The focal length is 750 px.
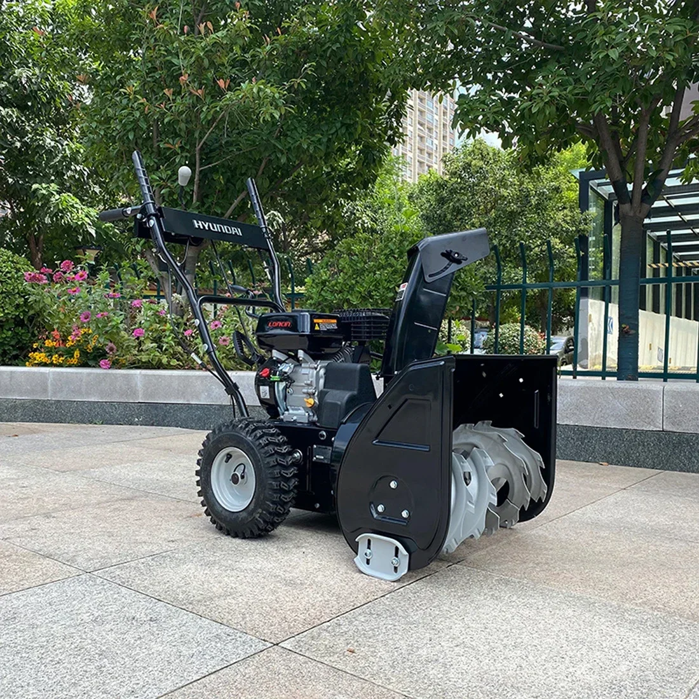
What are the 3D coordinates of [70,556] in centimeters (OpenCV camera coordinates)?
(-132, 99, 357)

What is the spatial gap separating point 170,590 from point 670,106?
6.03 metres

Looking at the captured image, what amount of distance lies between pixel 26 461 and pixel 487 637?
4.63 m

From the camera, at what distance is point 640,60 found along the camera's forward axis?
206 inches

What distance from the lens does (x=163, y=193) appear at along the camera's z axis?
29.0ft

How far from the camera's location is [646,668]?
8.09ft

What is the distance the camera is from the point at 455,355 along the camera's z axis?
10.5ft

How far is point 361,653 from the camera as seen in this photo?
2.55m

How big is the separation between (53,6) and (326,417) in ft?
45.6

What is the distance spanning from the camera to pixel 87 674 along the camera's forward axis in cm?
236

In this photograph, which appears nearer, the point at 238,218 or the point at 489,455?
the point at 489,455

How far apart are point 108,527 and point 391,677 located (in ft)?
7.48

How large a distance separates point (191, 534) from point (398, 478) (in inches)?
54.0

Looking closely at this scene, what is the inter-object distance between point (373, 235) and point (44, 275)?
173 inches

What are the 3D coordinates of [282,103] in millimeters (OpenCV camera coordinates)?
(-726, -2659, 8141)

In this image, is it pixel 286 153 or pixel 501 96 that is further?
pixel 286 153

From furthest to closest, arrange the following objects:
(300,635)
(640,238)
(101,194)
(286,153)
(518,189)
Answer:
(518,189) > (101,194) > (286,153) > (640,238) > (300,635)

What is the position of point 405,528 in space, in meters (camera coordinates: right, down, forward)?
(0.24, 0.77, 3.26)

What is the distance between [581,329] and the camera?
1638 centimetres

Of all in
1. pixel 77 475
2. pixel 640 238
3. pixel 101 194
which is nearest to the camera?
pixel 77 475

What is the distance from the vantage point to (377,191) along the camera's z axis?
24.6 m

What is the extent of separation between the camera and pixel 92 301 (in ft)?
28.6

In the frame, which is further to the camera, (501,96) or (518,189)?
(518,189)
